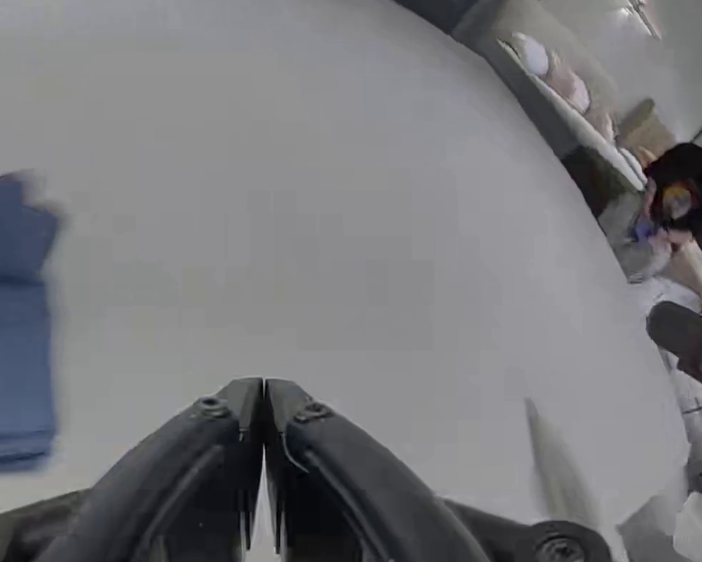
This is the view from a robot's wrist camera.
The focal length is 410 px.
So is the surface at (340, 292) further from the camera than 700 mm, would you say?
no
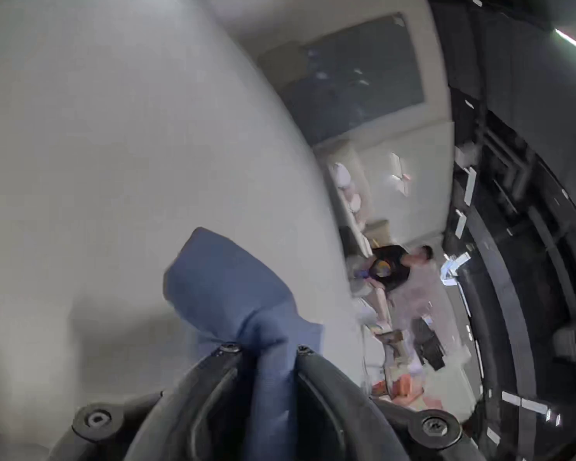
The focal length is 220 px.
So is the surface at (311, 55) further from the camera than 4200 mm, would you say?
no
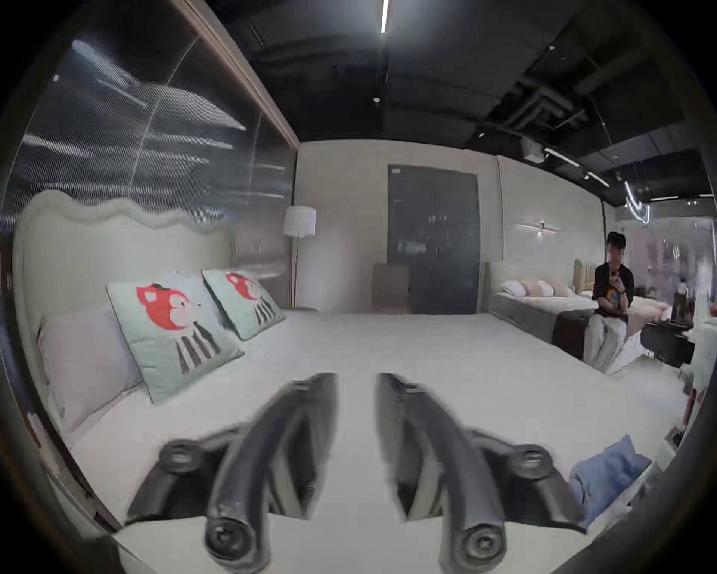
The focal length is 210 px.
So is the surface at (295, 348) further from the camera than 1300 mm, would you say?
no
